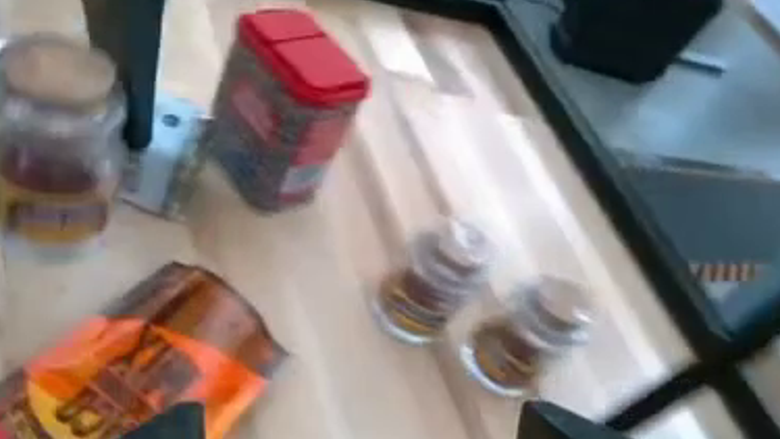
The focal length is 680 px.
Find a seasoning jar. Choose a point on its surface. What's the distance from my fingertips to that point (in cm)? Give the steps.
Where the fingertips would meet: at (368, 431), depth ≈ 10.9 cm
Seasoning jar: at (59, 100), depth ≈ 17.5 cm
Forward = object depth − fingertip depth = 17.5 − 10.9 = 6.6 cm
Right of the fingertips ≈ -7.4 cm
Down from the fingertips ≈ -7.4 cm
Distance = √(forward² + right² + down²) = √(6.6² + (-7.4)² + (-7.4)²) = 12.4 cm
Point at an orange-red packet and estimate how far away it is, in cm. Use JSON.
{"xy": [177, 346], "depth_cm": 27.3}
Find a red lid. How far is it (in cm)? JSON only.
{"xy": [298, 53], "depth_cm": 32.0}
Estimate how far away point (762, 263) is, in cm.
221.6
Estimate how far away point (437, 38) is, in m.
0.563
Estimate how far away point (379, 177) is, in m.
0.422
